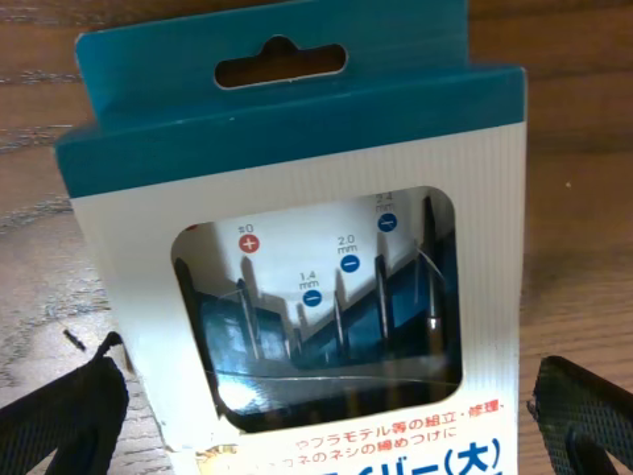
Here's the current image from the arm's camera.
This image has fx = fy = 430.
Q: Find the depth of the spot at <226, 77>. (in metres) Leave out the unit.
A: 0.079
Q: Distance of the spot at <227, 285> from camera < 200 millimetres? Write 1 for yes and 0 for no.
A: 1
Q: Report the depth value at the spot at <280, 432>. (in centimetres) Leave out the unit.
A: 8.6
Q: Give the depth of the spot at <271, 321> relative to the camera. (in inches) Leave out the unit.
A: 3.2
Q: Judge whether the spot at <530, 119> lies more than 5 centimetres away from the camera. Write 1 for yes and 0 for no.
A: 1
